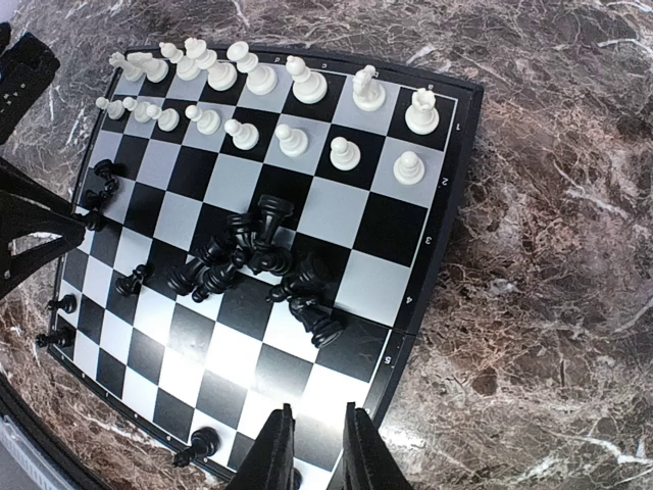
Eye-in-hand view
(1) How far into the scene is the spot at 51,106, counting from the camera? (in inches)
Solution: 11.3 inches
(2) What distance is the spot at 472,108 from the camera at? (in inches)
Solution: 6.6 inches
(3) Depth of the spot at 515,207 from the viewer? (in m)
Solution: 0.175 metres
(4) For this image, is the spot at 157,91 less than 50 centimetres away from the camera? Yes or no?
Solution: yes
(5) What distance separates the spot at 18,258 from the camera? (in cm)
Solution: 16.0 centimetres
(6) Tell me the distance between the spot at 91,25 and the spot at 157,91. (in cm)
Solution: 20.3 centimetres
